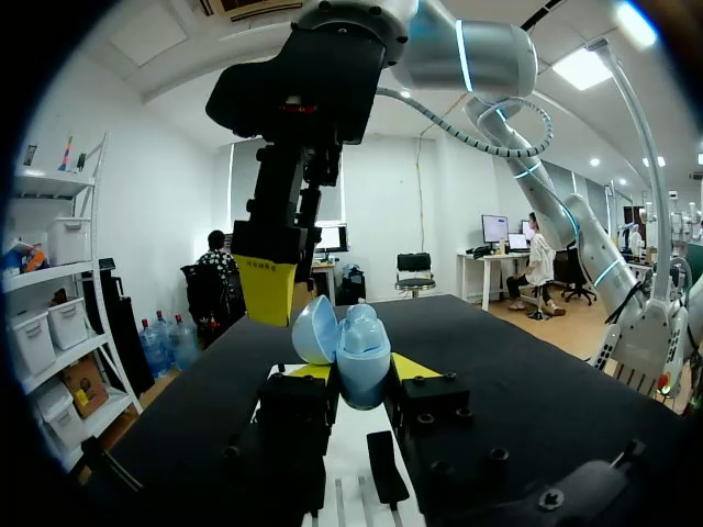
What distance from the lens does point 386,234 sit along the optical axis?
291.2 centimetres

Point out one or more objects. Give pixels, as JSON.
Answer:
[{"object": "case", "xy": [352, 343]}]

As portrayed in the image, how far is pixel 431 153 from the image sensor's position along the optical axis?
114.29 inches

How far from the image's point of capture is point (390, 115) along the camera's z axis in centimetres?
237.7

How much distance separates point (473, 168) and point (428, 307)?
9.580 ft

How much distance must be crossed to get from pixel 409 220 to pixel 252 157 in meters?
2.308

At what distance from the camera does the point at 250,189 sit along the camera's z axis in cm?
268.0

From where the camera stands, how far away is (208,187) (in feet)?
8.131

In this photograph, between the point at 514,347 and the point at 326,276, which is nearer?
the point at 514,347

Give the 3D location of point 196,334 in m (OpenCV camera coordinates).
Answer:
(-1.379, 0.550, 1.496)

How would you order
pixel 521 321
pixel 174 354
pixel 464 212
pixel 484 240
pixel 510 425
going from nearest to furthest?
pixel 510 425
pixel 174 354
pixel 521 321
pixel 484 240
pixel 464 212

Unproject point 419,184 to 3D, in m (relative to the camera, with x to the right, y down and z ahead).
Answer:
(0.757, -1.116, 2.913)

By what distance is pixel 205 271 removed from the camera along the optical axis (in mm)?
1584

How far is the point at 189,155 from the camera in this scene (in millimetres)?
1974

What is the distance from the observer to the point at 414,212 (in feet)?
9.598

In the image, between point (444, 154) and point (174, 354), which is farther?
point (444, 154)

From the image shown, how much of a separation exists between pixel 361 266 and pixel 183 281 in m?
2.181

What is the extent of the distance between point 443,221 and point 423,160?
2.941 feet
